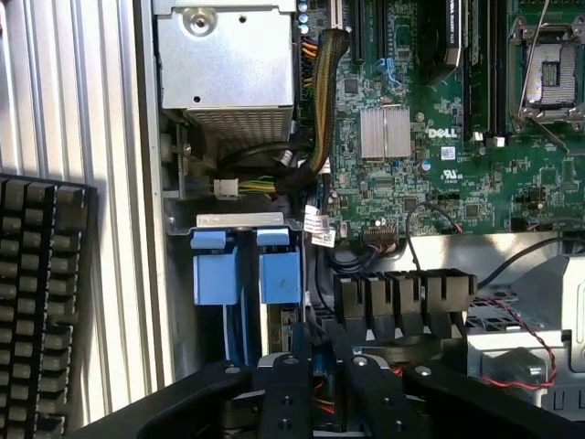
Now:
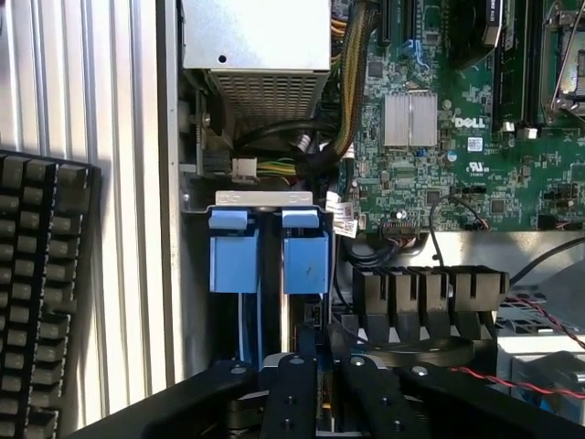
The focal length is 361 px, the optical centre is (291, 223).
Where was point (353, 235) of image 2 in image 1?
[331, 245]
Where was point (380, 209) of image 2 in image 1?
[361, 218]
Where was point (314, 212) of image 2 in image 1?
[286, 231]
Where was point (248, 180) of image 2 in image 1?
[231, 198]
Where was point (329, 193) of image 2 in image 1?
[307, 206]
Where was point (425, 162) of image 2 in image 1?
[401, 171]
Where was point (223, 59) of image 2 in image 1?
[197, 100]
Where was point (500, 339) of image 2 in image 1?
[470, 337]
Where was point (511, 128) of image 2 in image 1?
[480, 138]
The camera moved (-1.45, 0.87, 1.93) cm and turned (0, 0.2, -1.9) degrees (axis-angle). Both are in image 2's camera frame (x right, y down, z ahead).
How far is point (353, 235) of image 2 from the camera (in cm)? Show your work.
In image 1: (331, 245)
Lens distortion: small
Corrected for the turn = (331, 245) rotated by (0, -0.2, 1.9) degrees = (329, 246)
Shift in x = 329 - 353 = -24 px
Pixels from centre = 329 - 291 = 38 px
Depth = (focal length * move right - pixels from centre * move ahead) / shift = (361 * (-1.45) - 38 * 1.93) / (-24) = (-523.45 - 73.34) / (-24) = -596.79 / (-24) = 24.9 cm
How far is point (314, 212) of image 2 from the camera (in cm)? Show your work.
In image 1: (286, 231)
Lens distortion: small
Corrected for the turn = (286, 231) rotated by (0, -0.2, 1.9) degrees = (284, 231)
Shift in x = 284 - 314 = -30 px
Pixels from centre = 284 - 291 = -7 px
Depth = (focal length * move right - pixels from centre * move ahead) / shift = (361 * (-1.45) - (-7) * 1.93) / (-30) = (-523.45 - (-13.51)) / (-30) = -509.94 / (-30) = 17.0 cm
